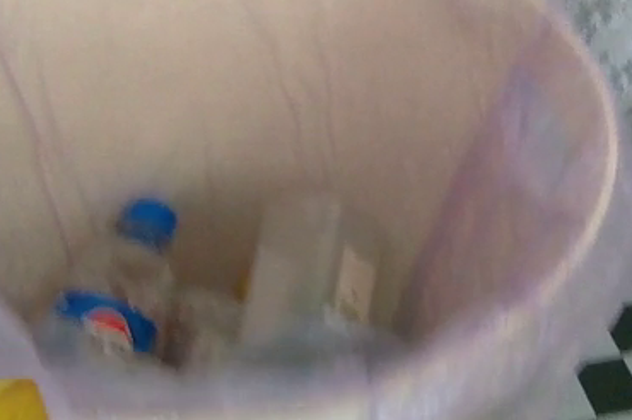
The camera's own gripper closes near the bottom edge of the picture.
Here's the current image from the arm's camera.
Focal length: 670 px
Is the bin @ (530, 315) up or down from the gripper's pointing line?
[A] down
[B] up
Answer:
A
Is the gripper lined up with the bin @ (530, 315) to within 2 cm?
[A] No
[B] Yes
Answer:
A
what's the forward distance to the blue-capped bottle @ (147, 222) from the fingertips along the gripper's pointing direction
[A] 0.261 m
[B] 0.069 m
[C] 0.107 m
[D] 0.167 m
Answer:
A
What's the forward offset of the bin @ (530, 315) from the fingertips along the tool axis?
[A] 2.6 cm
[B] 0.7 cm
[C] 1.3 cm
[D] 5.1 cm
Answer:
D
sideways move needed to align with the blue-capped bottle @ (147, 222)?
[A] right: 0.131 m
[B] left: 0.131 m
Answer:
B
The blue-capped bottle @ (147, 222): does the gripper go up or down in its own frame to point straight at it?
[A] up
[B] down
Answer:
B
